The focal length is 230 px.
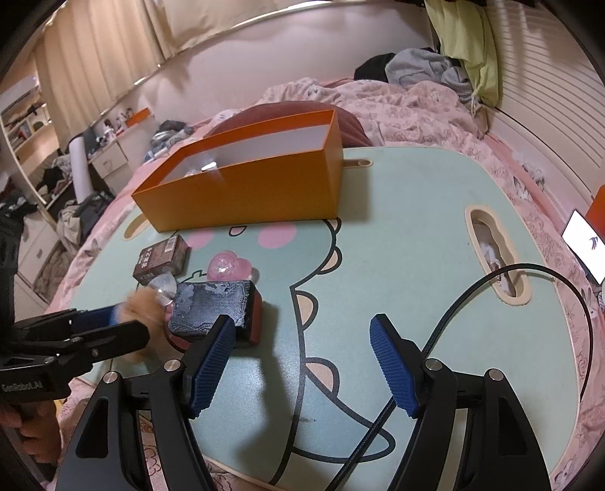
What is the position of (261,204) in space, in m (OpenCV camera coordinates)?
(-0.036, -0.047, 0.204)

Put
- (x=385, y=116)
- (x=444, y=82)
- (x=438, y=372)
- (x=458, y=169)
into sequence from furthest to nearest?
(x=444, y=82), (x=385, y=116), (x=458, y=169), (x=438, y=372)

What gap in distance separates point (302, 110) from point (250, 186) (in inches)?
8.54

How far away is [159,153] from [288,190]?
1452 millimetres

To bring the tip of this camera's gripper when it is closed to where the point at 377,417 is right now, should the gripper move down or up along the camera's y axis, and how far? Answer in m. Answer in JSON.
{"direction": "down", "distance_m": 0.046}

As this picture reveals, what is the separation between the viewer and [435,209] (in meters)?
0.18

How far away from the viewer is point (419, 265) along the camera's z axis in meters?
0.15

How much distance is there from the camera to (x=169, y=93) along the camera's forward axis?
1.08m

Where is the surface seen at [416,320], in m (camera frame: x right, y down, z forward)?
(0.070, 0.038, 0.126)

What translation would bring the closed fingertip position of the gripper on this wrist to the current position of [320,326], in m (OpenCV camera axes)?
(0.010, 0.007, 0.011)

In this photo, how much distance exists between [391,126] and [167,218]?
0.53 metres

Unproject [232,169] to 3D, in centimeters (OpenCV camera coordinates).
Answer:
(-5.7, -7.2, 17.7)

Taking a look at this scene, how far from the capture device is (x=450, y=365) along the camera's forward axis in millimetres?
101

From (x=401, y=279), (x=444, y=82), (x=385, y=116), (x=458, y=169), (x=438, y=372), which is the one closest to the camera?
(x=438, y=372)

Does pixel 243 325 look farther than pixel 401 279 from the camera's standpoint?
No

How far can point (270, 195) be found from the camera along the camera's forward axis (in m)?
0.19

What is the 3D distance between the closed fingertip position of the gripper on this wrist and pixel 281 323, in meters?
0.02

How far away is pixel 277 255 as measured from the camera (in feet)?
0.62

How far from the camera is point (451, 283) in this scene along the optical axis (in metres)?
0.14

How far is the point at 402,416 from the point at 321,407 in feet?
0.14

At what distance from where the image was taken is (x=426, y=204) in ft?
0.63

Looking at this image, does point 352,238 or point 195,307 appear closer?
point 195,307

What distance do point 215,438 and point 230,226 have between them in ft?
0.64

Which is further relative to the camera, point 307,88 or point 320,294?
point 307,88

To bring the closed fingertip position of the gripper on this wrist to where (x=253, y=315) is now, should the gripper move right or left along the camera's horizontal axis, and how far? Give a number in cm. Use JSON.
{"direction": "left", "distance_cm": 3.0}

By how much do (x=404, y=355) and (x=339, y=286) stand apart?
0.272ft

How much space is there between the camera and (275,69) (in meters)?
1.00
